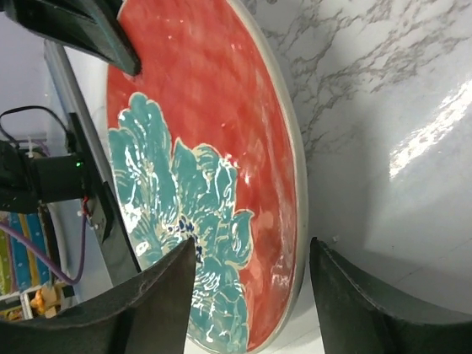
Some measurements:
[request] Relative to the gripper, how far over to the left or right is the plate located at (192,126) in cm?
[reply] 3.7 cm left
[request] Along the line the hand is pointing, how far ahead of the fingertips does the plate located at (192,126) lie in cm?
[reply] 8.2 cm
